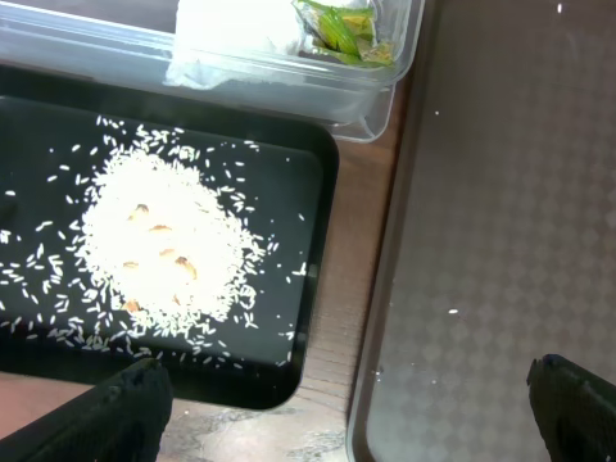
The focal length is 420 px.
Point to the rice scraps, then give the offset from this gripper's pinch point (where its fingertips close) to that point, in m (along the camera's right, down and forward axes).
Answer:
(164,243), offset (-0.110, -0.025, 0.216)

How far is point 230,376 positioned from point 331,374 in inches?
2.81

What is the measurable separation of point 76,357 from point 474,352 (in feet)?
0.932

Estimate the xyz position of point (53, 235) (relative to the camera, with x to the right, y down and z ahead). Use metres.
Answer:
(-0.181, 0.003, 0.314)

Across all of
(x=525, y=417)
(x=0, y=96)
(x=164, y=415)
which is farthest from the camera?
(x=0, y=96)

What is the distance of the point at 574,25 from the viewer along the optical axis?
0.315 m

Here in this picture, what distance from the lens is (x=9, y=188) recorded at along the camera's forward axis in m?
0.318

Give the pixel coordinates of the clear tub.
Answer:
(383,109)

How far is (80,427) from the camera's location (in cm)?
7.2

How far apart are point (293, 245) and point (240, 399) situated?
0.110m

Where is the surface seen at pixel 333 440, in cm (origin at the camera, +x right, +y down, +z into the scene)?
(1.8, 15.0, 29.7)

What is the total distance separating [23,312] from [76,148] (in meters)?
0.122

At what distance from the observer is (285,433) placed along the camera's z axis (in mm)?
298

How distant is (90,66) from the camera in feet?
0.893

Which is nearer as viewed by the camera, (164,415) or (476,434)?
(164,415)

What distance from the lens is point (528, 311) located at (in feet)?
0.979

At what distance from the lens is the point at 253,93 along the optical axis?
0.886 feet

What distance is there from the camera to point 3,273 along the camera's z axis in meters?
0.313
